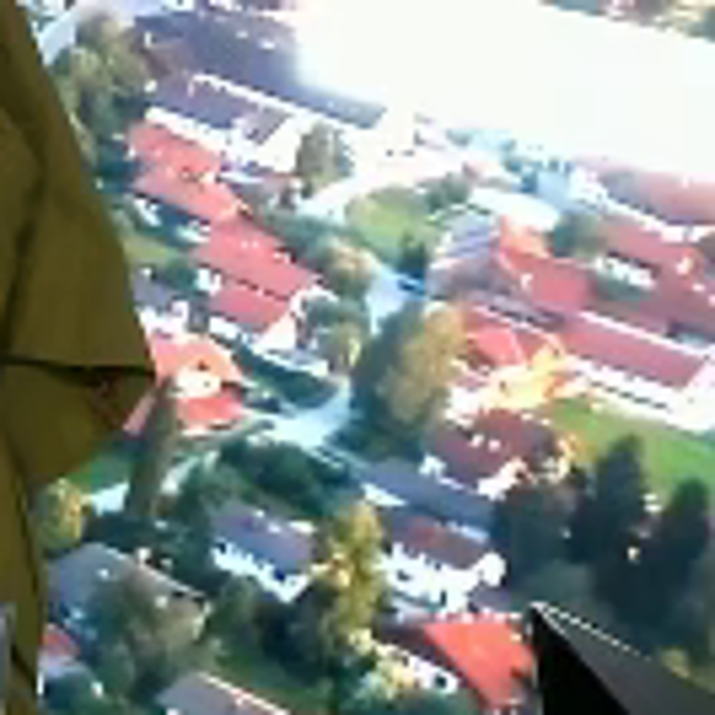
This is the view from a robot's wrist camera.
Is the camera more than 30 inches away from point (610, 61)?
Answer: nope
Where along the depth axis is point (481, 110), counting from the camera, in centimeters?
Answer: Maybe 45 centimeters.
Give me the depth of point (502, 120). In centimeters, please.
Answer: Around 45 centimeters.
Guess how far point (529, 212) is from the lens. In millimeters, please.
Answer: That's 451 millimeters.
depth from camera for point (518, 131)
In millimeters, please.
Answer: I'd say 454 millimeters.
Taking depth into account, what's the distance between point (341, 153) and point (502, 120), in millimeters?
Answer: The distance is about 58 millimeters.
